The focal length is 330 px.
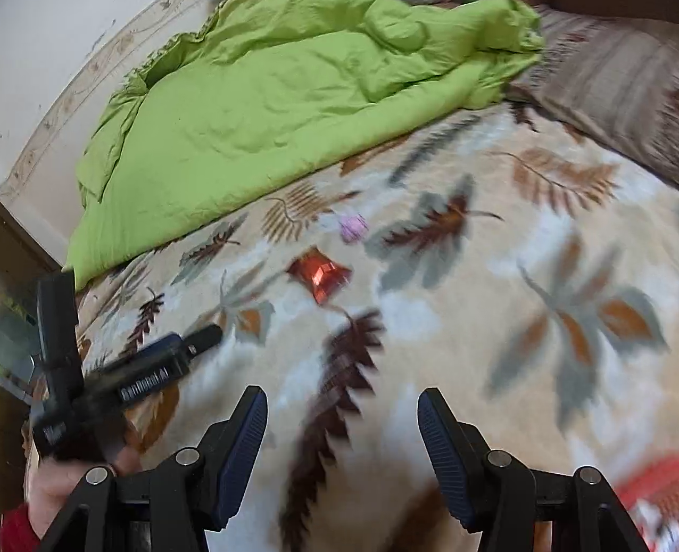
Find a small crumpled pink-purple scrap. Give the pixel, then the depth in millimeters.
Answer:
(354, 227), 391 millimeters

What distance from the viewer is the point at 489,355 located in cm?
21.5

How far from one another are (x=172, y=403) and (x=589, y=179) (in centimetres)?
54.1

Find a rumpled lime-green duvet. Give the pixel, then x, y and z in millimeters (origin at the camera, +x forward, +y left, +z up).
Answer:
[267,100], at (577, 141, 353)

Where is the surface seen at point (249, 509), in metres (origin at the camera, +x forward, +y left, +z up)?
(0.205, 0.073, -0.184)

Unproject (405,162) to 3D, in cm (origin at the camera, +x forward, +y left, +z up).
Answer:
(45.0, -9.5, 16.7)

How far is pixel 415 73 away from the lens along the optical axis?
0.478 m

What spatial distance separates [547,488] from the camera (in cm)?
5.9

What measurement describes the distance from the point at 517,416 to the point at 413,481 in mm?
81

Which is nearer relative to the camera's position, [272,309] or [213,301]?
[272,309]

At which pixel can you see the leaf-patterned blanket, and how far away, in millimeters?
[480, 313], 242 millimeters

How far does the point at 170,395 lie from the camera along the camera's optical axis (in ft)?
1.083

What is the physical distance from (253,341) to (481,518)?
30.7 centimetres

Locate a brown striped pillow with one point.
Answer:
[656, 84]

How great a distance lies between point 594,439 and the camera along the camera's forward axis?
14.2cm

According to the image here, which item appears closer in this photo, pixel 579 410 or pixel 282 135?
pixel 579 410

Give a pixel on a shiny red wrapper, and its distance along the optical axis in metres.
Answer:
(322, 274), 0.328 metres

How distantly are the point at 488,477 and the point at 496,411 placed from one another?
0.470ft

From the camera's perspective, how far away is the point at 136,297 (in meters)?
0.497

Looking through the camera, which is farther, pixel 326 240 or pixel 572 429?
pixel 326 240

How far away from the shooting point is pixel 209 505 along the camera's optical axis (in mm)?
59

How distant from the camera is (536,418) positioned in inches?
6.72
